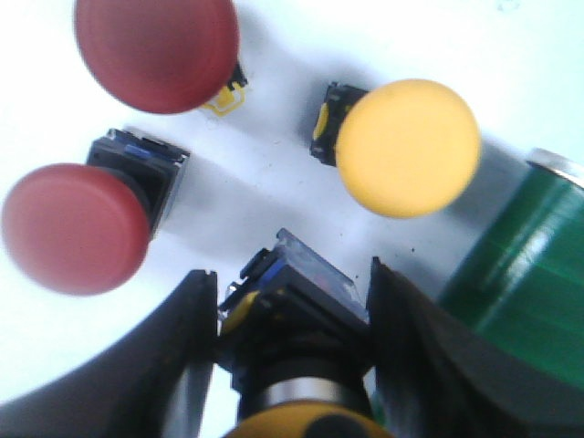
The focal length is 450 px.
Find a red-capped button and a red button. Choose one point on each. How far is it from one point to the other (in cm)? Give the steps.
Red-capped button: at (162, 55), depth ≈ 11.0 cm
Red button: at (76, 230), depth ≈ 11.9 cm
Difference in the image plane ≈ 5.0 cm
Depth difference = 11.9 − 11.0 = 0.9 cm
Straight-line distance = √(difference in the image plane² + depth difference²) = √(5.0² + 0.9²) = 5.1 cm
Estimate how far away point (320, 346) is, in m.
0.108
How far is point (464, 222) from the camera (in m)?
0.207
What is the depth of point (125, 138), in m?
0.170
